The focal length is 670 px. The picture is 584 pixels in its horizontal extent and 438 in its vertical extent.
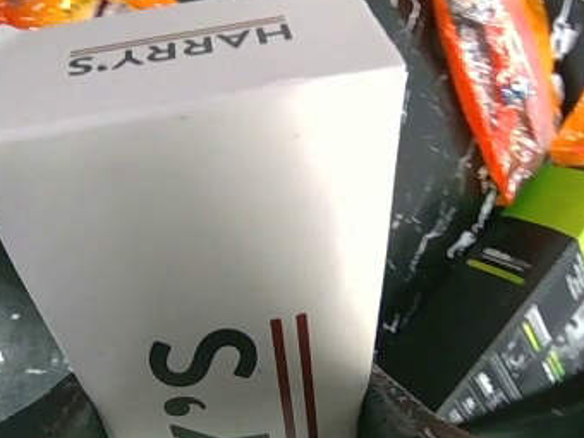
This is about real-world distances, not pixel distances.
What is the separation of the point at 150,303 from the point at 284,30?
1.80 inches

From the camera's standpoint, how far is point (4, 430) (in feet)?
0.335

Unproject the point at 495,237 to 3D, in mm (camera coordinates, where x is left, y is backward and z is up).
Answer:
(-119, -403, -12)

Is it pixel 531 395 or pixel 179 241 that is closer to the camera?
pixel 179 241

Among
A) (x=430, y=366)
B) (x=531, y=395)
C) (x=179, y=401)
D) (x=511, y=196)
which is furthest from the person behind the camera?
(x=511, y=196)

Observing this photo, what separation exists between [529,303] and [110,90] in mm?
322

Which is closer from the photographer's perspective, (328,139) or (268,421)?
(328,139)

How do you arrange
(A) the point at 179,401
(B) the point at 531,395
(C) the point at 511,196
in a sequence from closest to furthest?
(A) the point at 179,401, (B) the point at 531,395, (C) the point at 511,196

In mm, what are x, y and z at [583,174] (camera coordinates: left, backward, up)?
(-168, -400, 25)

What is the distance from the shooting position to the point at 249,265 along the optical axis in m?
0.104

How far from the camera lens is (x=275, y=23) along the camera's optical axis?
0.101 m

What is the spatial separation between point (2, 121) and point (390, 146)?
0.053 metres

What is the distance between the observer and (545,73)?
1.171 ft

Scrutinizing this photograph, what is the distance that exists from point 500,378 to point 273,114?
0.320 meters

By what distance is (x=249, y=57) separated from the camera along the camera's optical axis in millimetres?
95

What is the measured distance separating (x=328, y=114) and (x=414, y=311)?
0.319 meters

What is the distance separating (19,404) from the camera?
4.58 inches

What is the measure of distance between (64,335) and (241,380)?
3.1cm

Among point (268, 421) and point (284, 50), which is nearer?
point (284, 50)

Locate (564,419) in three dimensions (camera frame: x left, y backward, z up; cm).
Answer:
(-8.6, -21.1, -6.4)

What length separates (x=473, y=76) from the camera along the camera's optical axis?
0.349 meters

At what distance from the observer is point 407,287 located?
1.272 ft

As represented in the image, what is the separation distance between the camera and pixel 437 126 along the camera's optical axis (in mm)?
365
